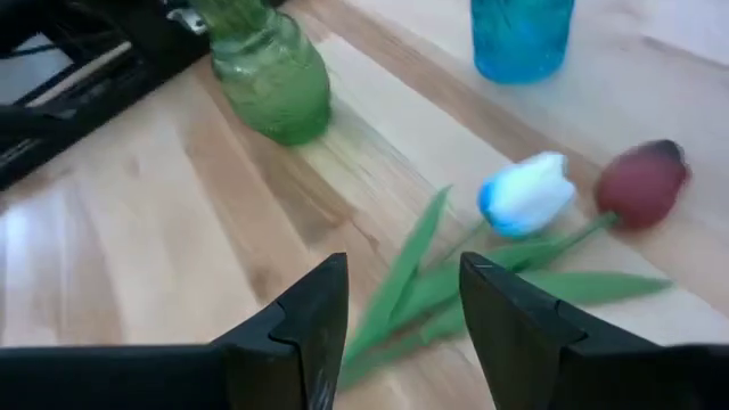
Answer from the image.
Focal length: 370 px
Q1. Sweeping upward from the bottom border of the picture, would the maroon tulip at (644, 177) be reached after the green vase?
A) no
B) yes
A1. A

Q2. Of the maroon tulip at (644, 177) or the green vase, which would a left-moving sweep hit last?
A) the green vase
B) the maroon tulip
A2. A

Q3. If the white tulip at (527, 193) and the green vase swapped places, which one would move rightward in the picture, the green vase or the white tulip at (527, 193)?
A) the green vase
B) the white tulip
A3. A

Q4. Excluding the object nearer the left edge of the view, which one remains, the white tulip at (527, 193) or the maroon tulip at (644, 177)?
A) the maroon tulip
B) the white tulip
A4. A

